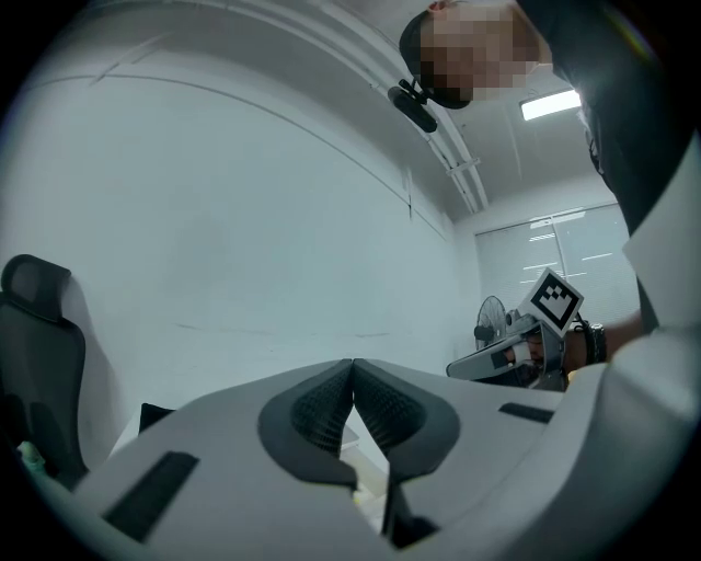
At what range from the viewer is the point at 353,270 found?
2.688 ft

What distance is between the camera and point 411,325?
1062mm

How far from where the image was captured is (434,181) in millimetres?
1979

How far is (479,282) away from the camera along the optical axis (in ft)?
5.597

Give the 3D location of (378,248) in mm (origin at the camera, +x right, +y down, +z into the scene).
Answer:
(161, -174, 969)

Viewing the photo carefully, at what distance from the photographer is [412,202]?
4.481ft

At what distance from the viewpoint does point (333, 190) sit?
81.2cm

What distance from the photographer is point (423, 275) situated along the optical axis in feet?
4.156

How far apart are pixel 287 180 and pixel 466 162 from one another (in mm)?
1707

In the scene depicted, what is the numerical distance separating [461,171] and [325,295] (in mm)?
1922

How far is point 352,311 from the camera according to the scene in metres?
0.777

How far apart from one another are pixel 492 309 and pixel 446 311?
0.477 meters

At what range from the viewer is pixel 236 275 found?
48.9 centimetres

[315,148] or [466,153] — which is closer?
[315,148]

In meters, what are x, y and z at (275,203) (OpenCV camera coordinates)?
(-0.308, -0.301, 0.606)

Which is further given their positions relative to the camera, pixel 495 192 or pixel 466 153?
pixel 495 192

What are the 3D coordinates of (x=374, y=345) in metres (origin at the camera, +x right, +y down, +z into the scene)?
(0.119, 0.360, 0.828)

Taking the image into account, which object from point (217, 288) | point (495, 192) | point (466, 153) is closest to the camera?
point (217, 288)

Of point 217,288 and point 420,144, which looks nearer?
point 217,288

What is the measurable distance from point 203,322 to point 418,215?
1.632 metres

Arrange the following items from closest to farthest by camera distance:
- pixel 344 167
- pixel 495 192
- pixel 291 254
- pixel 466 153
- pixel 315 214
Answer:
1. pixel 291 254
2. pixel 315 214
3. pixel 344 167
4. pixel 466 153
5. pixel 495 192

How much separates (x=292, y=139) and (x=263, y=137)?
0.526ft

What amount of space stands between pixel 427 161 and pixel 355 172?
5.455 feet
